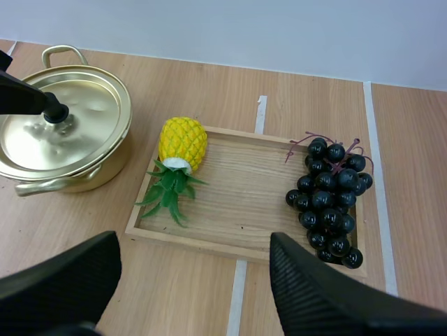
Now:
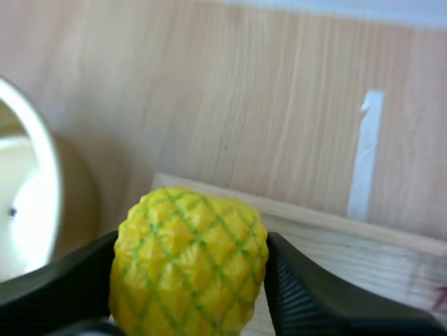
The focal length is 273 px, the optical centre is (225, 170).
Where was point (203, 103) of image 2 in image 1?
[185, 101]
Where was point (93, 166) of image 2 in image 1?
hidden
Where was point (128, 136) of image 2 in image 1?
[146, 115]
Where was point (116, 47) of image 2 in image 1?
[139, 79]
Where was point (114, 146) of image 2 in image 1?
[139, 119]
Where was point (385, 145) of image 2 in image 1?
[269, 115]
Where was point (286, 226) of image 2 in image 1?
[225, 143]
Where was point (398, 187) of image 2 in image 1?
[275, 129]
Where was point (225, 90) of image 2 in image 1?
[195, 96]
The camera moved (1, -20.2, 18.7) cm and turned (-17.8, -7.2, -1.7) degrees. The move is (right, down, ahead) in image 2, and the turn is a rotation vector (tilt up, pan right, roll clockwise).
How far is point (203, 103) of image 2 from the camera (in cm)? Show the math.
Match in image 1: (185, 101)
Lens distortion: small
Without the rotation = (185, 101) rotated by (17.8, 7.2, 1.7) degrees = (220, 0)
Disparity in y = 0 - 103 = -103 px
Pixels from centre = 0 - 170 = -170 px
Depth = (focal length * move down - pixels from centre * move ahead) / disparity = (273 * (-20.2) - (-170) * 18.7) / (-103) = (-5514.6 - (-3179)) / (-103) = -2335.6 / (-103) = 22.7 cm
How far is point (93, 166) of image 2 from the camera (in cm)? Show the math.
Match in image 1: hidden, so can't triangulate
Depth ≈ 22.6 cm
